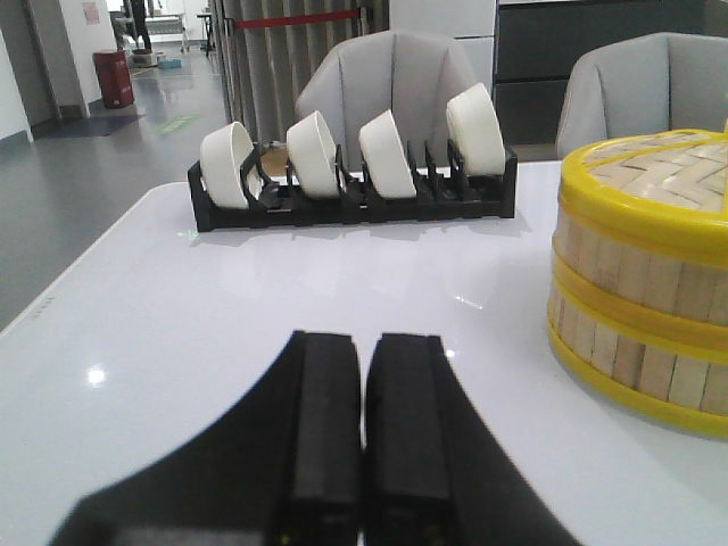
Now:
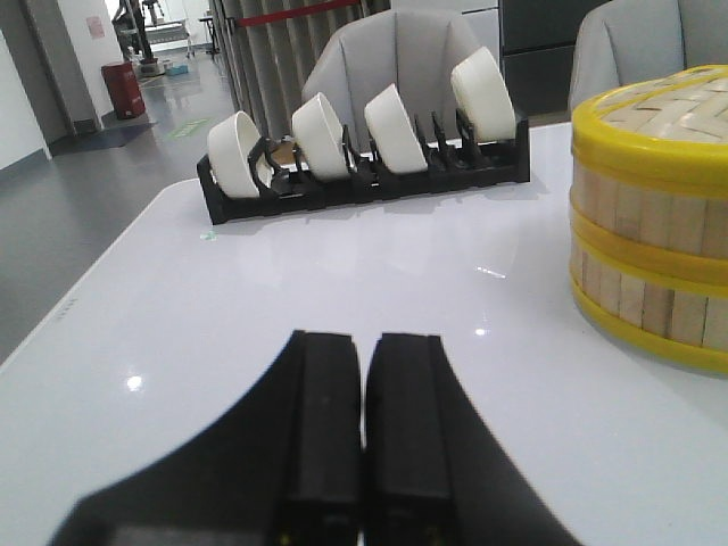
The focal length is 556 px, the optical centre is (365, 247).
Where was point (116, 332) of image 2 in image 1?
[93, 335]
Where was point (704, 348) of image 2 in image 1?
[669, 403]
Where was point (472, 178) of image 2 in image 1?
[459, 209]
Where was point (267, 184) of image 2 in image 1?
[256, 196]
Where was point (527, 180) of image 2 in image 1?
[511, 216]
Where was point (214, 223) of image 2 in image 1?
[200, 230]
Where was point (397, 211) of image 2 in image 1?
[383, 234]
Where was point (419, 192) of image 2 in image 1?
[405, 218]
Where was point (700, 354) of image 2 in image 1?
[665, 407]
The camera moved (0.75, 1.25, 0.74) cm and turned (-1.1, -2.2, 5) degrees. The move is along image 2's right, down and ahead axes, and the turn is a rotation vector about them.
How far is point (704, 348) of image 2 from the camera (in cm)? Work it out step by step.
In image 1: (669, 403)
Lens distortion: small
Corrected for the turn = (669, 403) rotated by (1.1, 2.2, -5) degrees = (708, 366)
Shift in y = 366 - 348 = 18 px
Pixels from centre = 366 - 247 = 119 px
Depth = (focal length * move down - pixels from centre * move ahead) / shift = (556 * 1.25 - 119 * 0.74) / 18 = (695 - 88.06) / 18 = 606.94 / 18 = 33.7 cm
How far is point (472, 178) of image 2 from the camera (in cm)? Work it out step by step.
In image 1: (459, 209)
Lens distortion: small
Corrected for the turn = (459, 209) rotated by (1.1, 2.2, -5) degrees = (477, 189)
Shift in y = 189 - 178 = 11 px
Pixels from centre = 189 - 247 = -58 px
Depth = (focal length * move down - pixels from centre * move ahead) / shift = (556 * 1.25 - (-58) * 0.74) / 11 = (695 - (-42.92)) / 11 = 737.92 / 11 = 67.1 cm
